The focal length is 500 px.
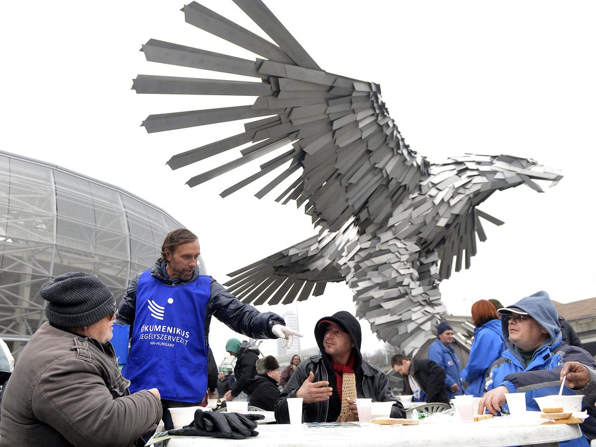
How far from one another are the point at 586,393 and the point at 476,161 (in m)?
4.68

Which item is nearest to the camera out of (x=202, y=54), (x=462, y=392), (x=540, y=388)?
(x=540, y=388)

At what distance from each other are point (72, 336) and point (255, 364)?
166 inches

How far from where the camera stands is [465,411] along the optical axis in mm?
1809

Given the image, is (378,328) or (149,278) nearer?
(149,278)

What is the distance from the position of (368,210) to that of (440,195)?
2.98 feet

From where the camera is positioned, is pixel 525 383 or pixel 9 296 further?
pixel 9 296

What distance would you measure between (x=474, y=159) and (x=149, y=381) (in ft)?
16.7

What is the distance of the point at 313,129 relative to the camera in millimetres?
5062

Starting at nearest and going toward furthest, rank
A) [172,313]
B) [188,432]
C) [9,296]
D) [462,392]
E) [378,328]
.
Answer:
[188,432] < [172,313] < [462,392] < [378,328] < [9,296]

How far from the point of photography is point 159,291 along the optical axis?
8.67 feet

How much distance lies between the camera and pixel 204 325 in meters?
2.69

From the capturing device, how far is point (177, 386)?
2473mm

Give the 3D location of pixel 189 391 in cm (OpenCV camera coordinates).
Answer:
(-54, 84, 249)

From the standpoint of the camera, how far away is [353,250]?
642cm

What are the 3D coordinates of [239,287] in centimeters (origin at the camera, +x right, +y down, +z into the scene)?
(-92, 101, 783)

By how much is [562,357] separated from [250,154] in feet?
10.7

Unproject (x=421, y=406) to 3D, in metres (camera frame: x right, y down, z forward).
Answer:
(0.85, 1.25, 3.43)

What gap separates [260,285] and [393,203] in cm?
275

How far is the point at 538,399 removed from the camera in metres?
1.63

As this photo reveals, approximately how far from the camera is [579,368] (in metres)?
1.89

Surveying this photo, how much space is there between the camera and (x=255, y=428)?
5.31 feet

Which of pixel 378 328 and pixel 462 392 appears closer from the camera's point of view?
pixel 462 392
